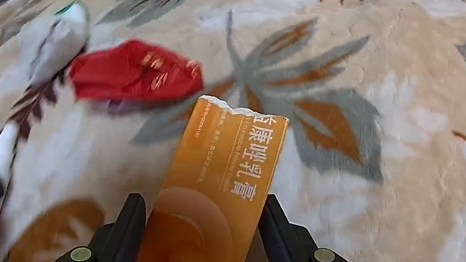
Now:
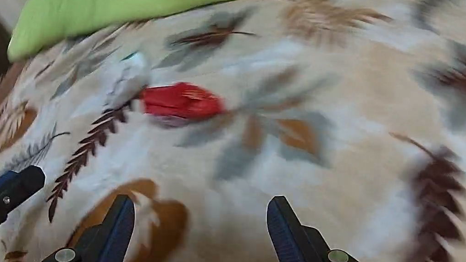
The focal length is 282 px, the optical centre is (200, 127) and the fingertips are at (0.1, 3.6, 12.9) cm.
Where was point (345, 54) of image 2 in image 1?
[375, 12]
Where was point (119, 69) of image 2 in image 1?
[46, 26]
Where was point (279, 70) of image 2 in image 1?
[283, 27]
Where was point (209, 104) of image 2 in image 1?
[181, 75]
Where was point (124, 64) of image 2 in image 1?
[54, 20]
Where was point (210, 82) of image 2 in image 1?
[180, 41]
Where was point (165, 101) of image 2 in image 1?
[114, 72]
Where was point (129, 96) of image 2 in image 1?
[59, 65]
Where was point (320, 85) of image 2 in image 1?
[349, 52]
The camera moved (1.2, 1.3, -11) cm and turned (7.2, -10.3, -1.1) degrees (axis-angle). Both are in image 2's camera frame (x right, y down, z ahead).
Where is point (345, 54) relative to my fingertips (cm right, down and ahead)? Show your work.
In image 1: (375, 12)
Lens distortion: too large to triangulate
Depth ≈ 26.9 cm
Right of the camera ≈ 15.7 cm
Down from the camera ≈ -7.9 cm
From the fingertips = (right, down, depth) − fingertips = (15.7, -7.9, 26.9) − (0.1, 3.6, 12.9) = (15.6, -11.5, 14.0) cm
If I closed now, would that point be between the fingertips? no
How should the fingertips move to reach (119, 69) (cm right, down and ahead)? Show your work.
In image 1: (46, 26)
Lens distortion: too large to triangulate
Depth ≈ 33.1 cm
Right of the camera ≈ -9.9 cm
Down from the camera ≈ -7.1 cm
From the fingertips = (right, down, depth) − fingertips = (-9.9, -7.1, 33.1) − (0.1, 3.6, 12.9) = (-10.0, -10.7, 20.2) cm
If I closed now, would that point be between the fingertips? no
